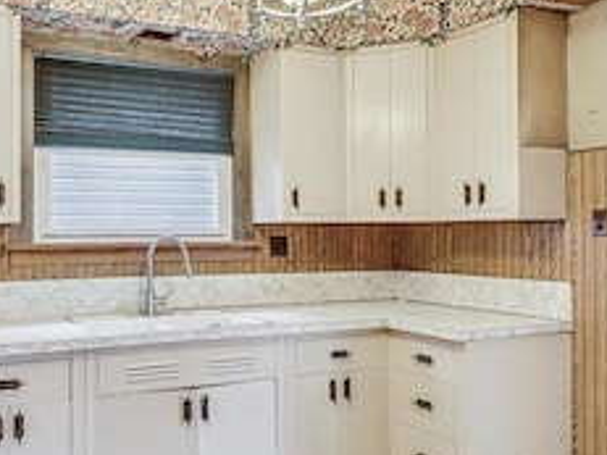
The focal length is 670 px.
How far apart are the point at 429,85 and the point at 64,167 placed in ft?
6.10

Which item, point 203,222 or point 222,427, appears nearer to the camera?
point 222,427

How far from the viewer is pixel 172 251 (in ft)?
11.1

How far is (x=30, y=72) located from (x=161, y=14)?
678 mm

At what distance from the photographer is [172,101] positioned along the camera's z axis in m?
3.46

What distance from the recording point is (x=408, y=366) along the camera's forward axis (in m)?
3.26

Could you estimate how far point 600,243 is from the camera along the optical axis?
3.22 meters

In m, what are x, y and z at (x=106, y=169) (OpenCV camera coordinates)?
(-1.01, -0.29, 3.26)

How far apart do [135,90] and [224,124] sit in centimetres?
53

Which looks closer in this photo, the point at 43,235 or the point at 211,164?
the point at 43,235

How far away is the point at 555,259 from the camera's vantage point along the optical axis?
11.2 ft

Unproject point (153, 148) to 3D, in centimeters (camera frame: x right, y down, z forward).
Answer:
(-79, -40, 338)

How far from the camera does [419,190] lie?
359 centimetres

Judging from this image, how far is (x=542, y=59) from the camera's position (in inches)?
130

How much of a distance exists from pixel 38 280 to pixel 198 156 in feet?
3.52

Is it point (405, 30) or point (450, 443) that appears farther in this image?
point (405, 30)

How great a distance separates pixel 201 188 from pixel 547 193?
161 centimetres

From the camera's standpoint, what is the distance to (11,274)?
2.92 metres

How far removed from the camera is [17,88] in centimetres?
267

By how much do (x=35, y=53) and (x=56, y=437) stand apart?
178 centimetres

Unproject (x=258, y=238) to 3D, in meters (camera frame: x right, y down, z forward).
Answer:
(-0.28, 0.06, 3.67)
